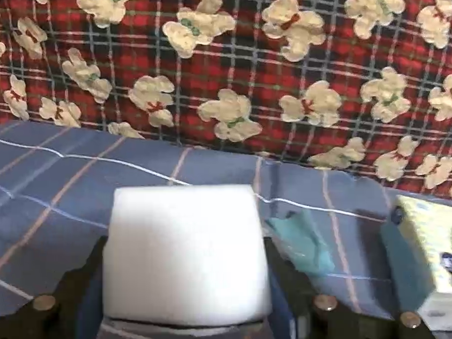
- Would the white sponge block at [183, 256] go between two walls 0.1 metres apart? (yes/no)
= Yes
